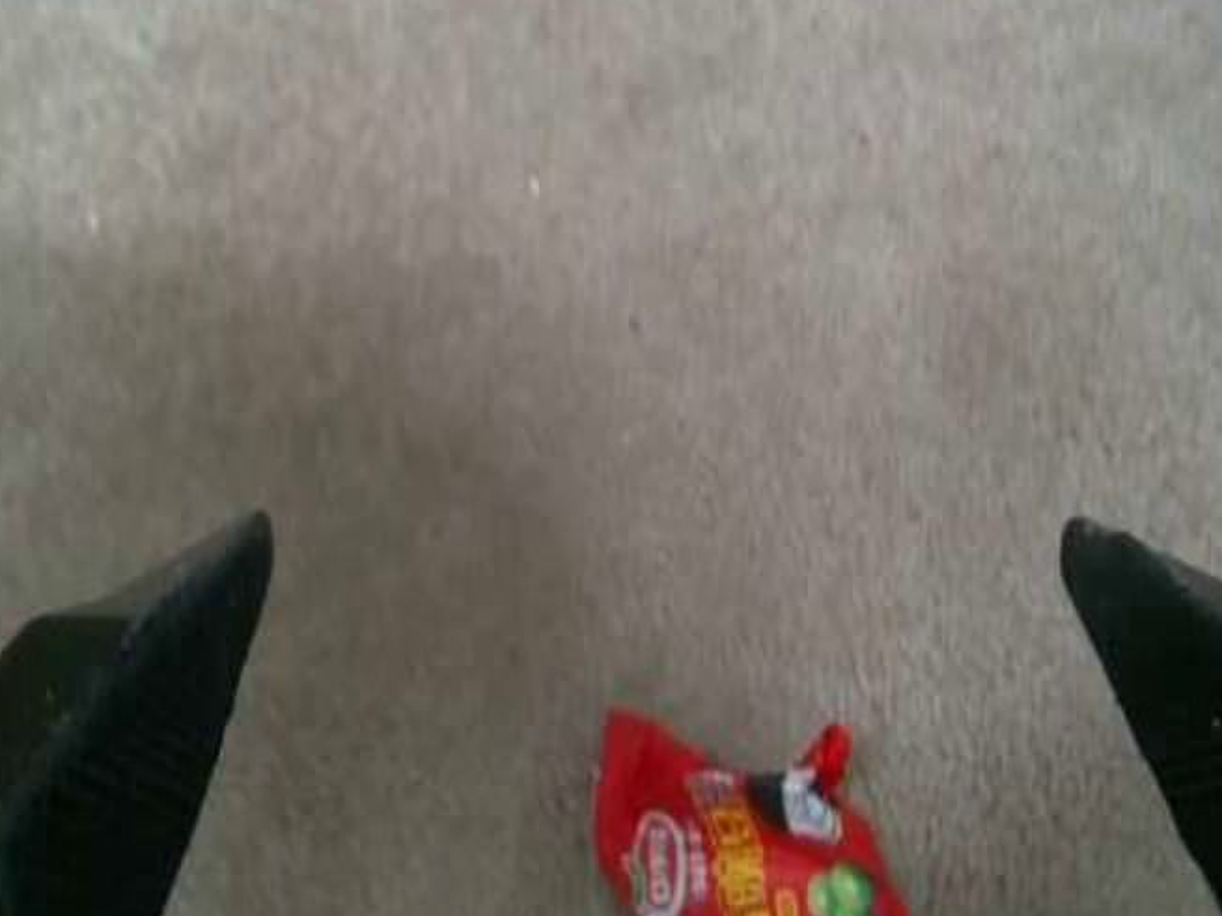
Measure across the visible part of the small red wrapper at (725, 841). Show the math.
True span: about 6.9 cm
Endpoints: (593, 831), (883, 854)
Span in pixels = sqrt((883 - 593)^2 + (854 - 831)^2) = 291 px
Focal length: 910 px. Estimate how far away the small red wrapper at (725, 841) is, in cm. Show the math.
Distance = focal length * true span / span in pixels = 910 * 6.9 / 291 = 21.6 cm
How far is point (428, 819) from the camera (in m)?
0.238
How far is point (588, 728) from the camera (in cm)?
24.2
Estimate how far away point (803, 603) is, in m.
0.247
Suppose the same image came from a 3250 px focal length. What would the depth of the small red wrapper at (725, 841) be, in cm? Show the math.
Distance = focal length * true span / span in pixels = 3250 * 6.9 / 291 = 77.1 cm
